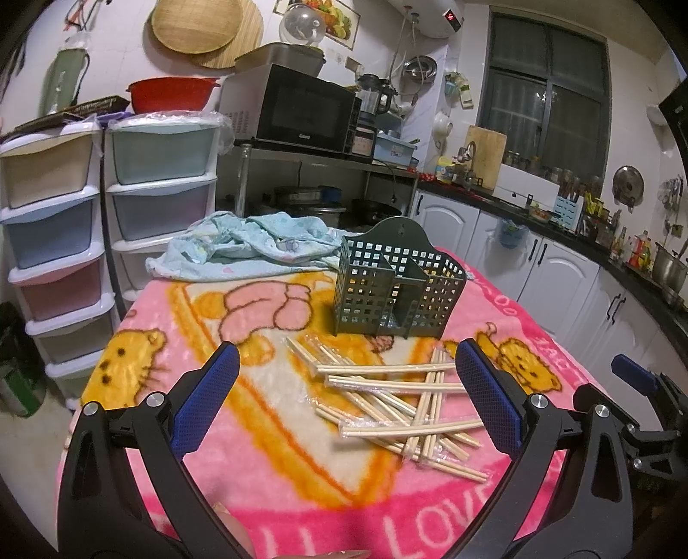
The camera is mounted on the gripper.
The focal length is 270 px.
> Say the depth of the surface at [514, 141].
1.601 m
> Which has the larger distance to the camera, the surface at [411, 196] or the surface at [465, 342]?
The surface at [411, 196]
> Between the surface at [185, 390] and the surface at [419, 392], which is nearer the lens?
The surface at [185, 390]
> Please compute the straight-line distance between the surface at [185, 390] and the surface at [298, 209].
1.031 m
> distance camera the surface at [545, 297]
1.198 m
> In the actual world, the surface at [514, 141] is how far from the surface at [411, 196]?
1.099 m
